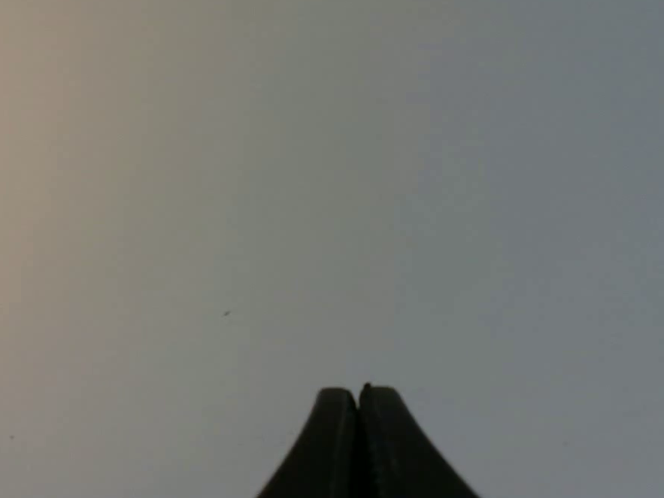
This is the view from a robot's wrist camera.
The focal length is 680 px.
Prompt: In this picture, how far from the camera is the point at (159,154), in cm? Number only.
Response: 35.1

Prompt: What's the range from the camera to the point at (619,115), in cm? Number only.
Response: 32.2

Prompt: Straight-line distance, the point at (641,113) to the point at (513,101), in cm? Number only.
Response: 5.8

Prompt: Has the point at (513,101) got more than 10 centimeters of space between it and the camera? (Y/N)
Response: Y.

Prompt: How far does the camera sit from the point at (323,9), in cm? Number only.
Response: 34.1

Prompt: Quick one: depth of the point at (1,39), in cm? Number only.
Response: 36.2

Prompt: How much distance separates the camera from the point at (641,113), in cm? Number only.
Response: 32.1

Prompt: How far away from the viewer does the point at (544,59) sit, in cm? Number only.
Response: 32.7

